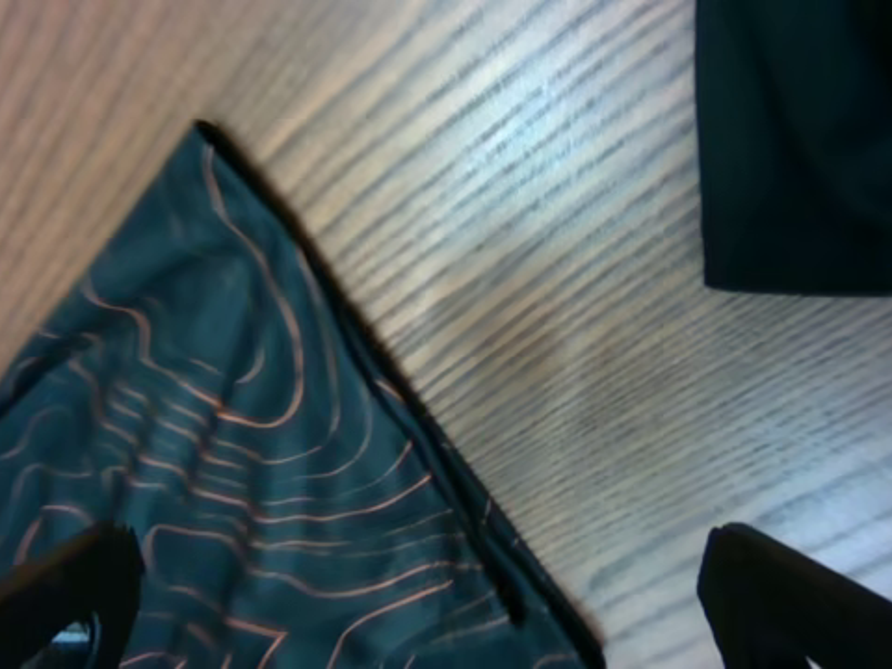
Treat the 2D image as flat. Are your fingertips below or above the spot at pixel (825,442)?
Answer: Below
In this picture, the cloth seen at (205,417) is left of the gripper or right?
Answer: Left
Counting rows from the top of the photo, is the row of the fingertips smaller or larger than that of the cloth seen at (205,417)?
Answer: Larger
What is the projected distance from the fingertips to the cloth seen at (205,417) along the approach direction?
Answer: 10.8 cm
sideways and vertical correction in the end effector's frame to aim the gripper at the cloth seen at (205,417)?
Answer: Left: 7.6 cm, down: 4.4 cm
